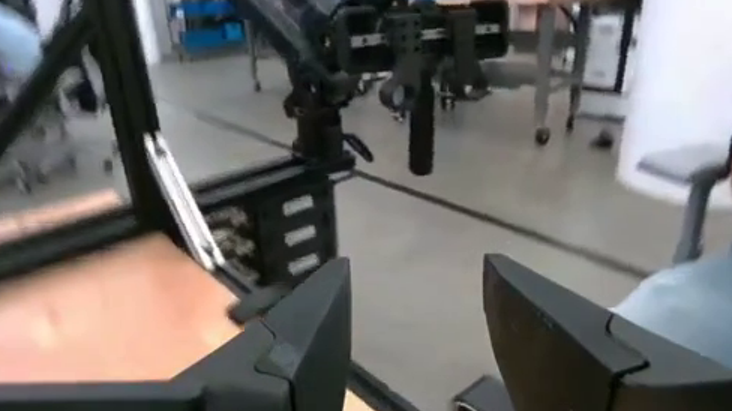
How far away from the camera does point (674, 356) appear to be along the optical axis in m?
0.06

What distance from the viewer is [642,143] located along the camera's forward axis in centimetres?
231.7

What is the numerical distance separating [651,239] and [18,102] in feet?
7.61

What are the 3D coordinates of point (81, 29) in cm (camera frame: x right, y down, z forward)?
(-25.3, -15.7, 42.4)

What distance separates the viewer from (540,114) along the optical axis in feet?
11.17

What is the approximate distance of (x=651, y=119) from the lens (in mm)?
2258

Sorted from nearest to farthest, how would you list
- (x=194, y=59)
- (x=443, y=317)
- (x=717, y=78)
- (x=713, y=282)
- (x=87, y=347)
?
1. (x=87, y=347)
2. (x=713, y=282)
3. (x=443, y=317)
4. (x=717, y=78)
5. (x=194, y=59)

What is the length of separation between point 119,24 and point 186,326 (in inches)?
10.99

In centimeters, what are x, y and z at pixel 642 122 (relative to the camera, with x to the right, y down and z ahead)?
(132.0, -39.8, 228.3)

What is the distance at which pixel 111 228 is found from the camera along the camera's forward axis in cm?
50.3

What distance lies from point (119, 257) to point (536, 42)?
344.6 cm

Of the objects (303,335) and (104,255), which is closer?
(303,335)

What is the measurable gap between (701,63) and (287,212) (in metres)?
2.17

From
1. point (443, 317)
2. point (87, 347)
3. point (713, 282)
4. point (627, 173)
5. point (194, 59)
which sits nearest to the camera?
point (87, 347)

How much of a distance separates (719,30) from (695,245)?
5.238 ft

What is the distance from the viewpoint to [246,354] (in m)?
0.07

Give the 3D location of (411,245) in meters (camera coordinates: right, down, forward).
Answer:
(0.205, 0.177, 2.197)

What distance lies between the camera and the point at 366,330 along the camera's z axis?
167.5 cm

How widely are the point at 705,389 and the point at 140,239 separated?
0.54 metres

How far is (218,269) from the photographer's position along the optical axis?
1.486ft

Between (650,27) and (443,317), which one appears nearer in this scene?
(443,317)

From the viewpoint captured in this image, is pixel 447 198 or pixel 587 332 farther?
pixel 447 198

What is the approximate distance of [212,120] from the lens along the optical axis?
397.8 cm
